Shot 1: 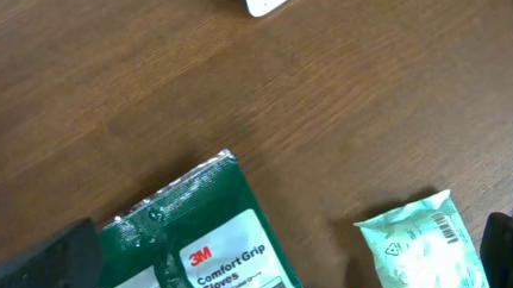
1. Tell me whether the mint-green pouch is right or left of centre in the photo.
Right
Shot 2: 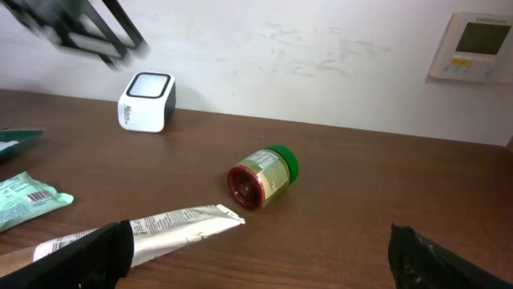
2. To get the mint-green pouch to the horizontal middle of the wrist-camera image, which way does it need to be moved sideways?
Right
